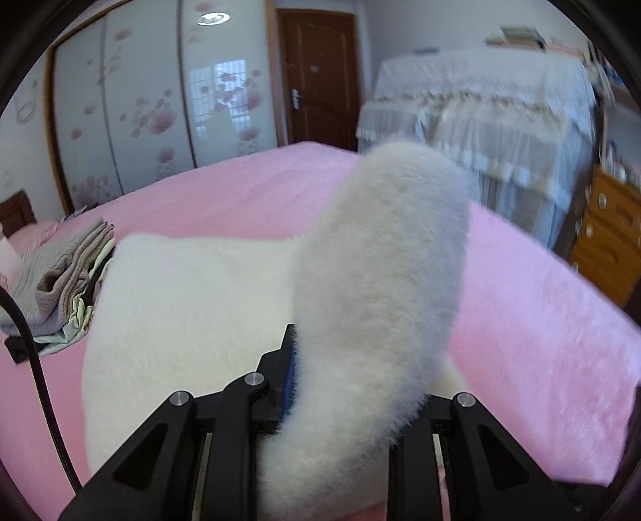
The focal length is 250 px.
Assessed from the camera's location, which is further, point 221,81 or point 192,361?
point 221,81

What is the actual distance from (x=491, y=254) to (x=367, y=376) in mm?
308

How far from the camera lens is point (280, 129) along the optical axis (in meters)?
1.92

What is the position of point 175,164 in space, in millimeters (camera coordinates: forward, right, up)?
(1667, -1209, 872)

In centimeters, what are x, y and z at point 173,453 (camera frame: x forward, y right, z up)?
(4.0, -3.6, -4.6)

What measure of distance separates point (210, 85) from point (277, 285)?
79.66 inches

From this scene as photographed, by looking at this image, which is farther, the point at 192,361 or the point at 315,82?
the point at 315,82

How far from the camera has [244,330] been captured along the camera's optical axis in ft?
0.58

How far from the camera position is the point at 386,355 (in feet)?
0.20

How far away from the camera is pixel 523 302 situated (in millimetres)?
193

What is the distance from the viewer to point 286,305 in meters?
0.19

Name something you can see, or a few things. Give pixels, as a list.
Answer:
- black cable (36, 361)

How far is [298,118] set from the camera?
2482 mm

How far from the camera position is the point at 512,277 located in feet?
0.75

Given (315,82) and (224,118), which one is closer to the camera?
(224,118)

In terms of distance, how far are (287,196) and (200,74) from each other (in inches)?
69.16

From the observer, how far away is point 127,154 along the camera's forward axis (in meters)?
1.52
